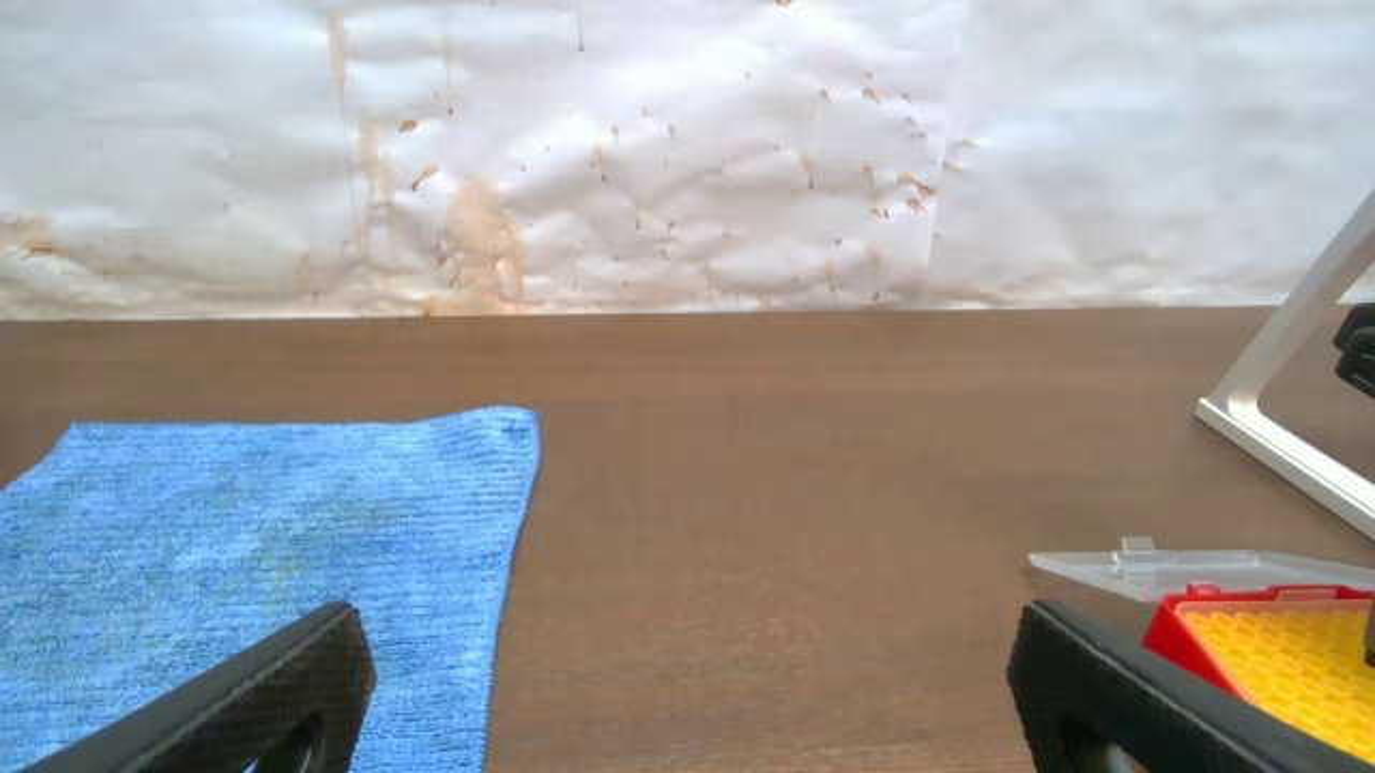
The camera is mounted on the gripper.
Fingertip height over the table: 17.4 centimetres
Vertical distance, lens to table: 25.3 centimetres
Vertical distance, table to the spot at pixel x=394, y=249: 5.7 centimetres
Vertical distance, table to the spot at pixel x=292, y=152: 13.6 centimetres
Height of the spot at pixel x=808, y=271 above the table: 3.5 centimetres
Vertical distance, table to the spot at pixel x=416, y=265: 4.3 centimetres
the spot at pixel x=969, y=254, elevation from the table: 4.9 centimetres
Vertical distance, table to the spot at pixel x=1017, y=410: 0.0 centimetres
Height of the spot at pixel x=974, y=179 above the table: 11.4 centimetres
